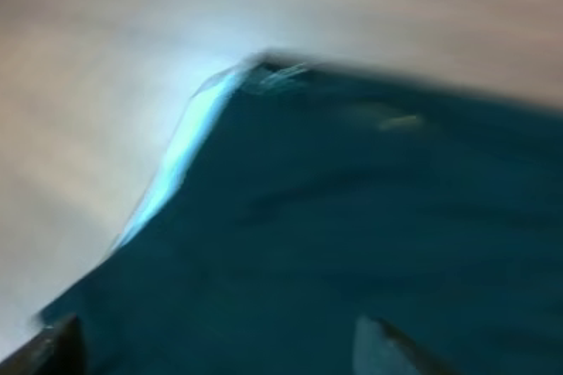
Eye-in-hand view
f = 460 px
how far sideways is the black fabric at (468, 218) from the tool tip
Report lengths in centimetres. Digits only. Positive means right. +11.8
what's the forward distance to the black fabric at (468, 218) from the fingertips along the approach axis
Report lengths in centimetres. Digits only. 12.6
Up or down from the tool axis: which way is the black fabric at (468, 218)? down
